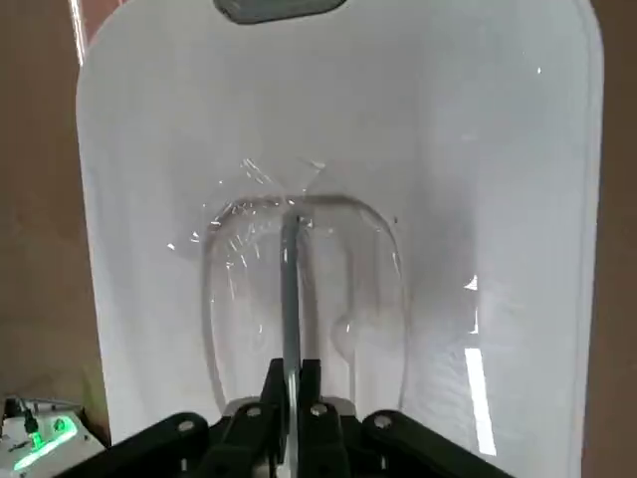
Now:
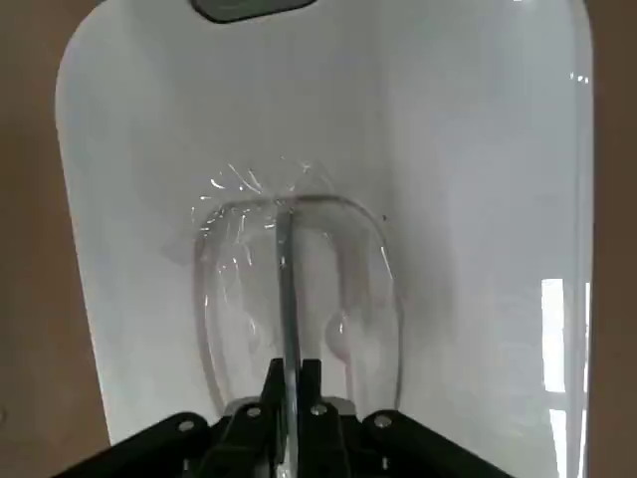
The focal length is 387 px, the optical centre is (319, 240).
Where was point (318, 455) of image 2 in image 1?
on the gripper
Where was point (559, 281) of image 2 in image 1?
out of view
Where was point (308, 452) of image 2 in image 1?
on the gripper
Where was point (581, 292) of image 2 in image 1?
out of view
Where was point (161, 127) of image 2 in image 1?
out of view
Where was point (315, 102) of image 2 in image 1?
out of view
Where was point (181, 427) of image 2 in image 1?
on the gripper
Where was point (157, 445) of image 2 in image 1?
on the gripper
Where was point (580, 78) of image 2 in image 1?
out of view
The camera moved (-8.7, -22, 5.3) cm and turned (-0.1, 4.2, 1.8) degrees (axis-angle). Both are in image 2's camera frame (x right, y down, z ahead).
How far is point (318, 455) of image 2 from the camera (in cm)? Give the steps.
Same point in image 1: it moves with the camera, so can't triangulate
Depth: about 8.1 cm
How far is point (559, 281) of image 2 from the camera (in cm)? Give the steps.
Same point in image 1: out of view, so can't triangulate
Depth: about 13.9 cm
